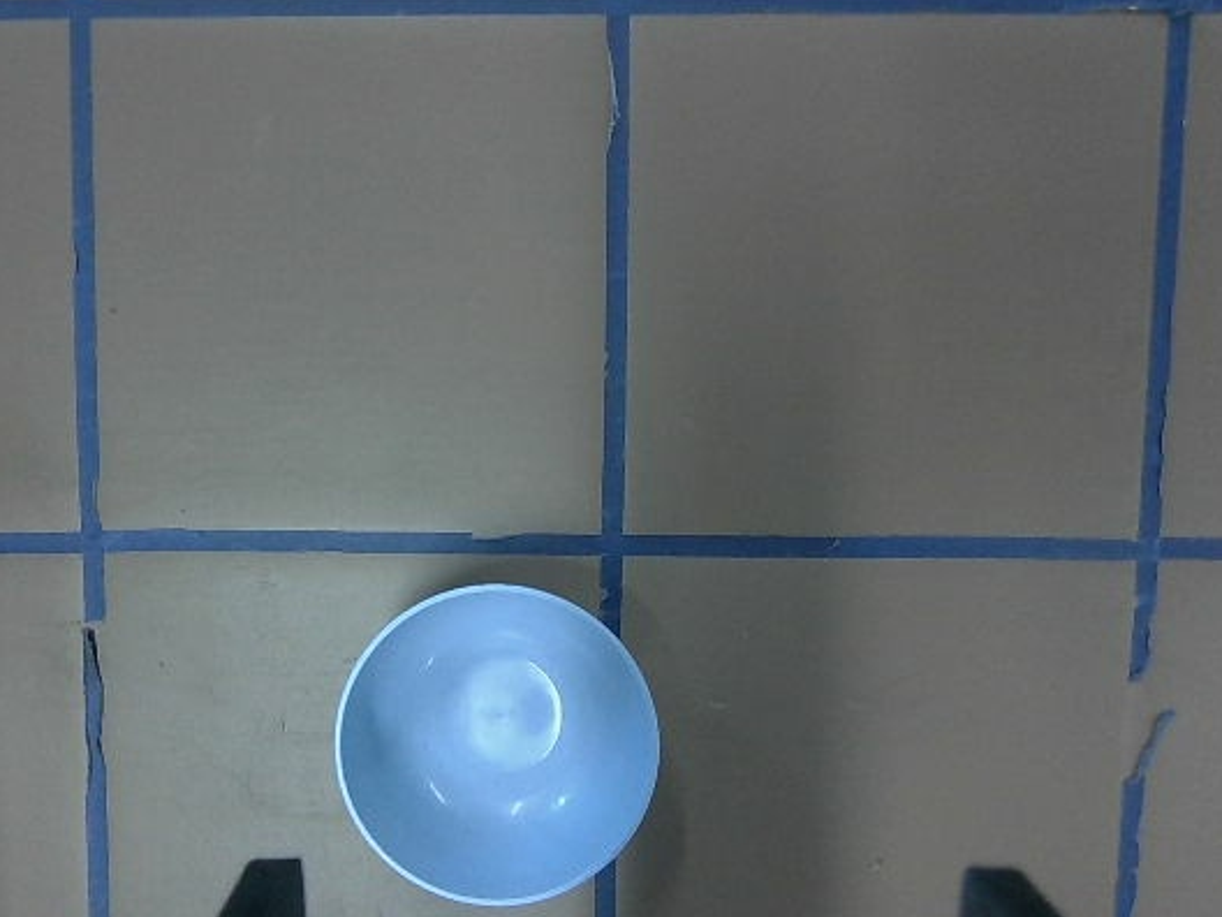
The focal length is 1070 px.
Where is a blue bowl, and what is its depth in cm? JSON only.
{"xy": [496, 735], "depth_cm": 50.4}
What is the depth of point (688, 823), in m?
0.505
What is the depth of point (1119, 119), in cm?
46.6
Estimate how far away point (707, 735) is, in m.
0.501
